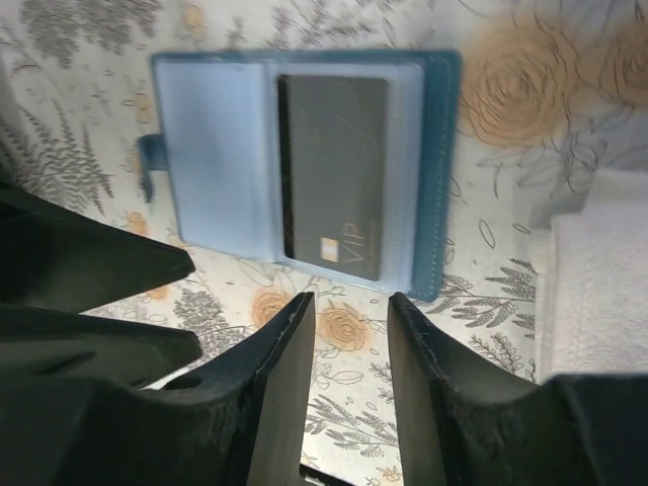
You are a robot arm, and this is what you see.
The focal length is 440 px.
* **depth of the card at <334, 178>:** 18.9 centimeters
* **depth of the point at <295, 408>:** 10.1 centimeters
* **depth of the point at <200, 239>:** 25.6 centimeters
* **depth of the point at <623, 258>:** 11.9 centimeters
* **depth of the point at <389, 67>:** 16.3 centimeters
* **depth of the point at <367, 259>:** 19.4 centimeters
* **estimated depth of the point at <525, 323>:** 18.1 centimeters
